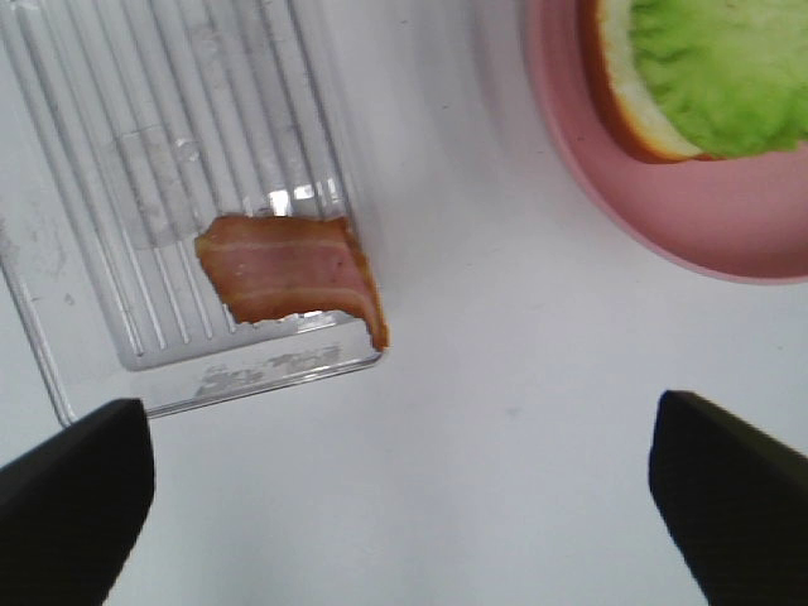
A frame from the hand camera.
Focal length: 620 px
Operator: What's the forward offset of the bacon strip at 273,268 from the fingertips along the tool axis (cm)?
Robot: 16.4
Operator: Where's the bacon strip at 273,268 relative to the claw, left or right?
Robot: left
